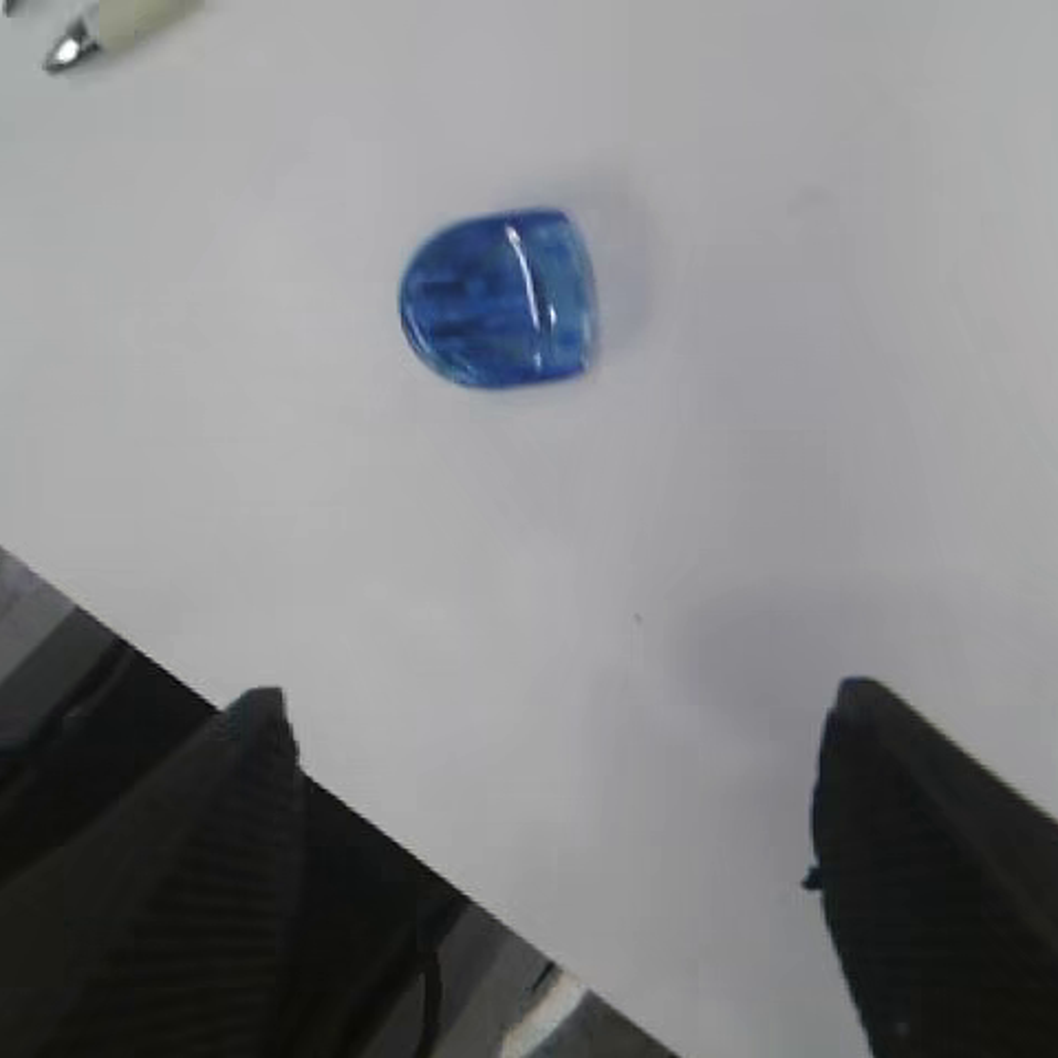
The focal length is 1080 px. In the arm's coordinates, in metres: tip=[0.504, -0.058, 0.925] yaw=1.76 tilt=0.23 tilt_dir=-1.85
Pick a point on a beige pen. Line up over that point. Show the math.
Beige pen: at (80, 42)
Spot straight below the gripper: (661, 411)
Gap right in the image ≈ -0.137 m
Gap up in the image ≈ 0.079 m
Image right, in the arm's axes = (cos(yaw), sin(yaw)) = (cos(1.76), sin(1.76)) = (-0.188, 0.982)
Image up, in the arm's axes = (-sin(yaw), cos(yaw)) = (-0.982, -0.188)
Move = gap right · image right + gap up · image up = -0.137 · (-0.188, 0.982) + 0.079 · (-0.982, -0.188) = (-0.052, -0.149) m
Target = tip + move = (0.504, -0.058) + (-0.052, -0.149) = (0.452, -0.207) m
Distance to move = √((-0.052)² + (-0.149)²) = 0.158 m
Lined up before the move (within 0.02 m)? 0.158 ≥ 0.02, so no
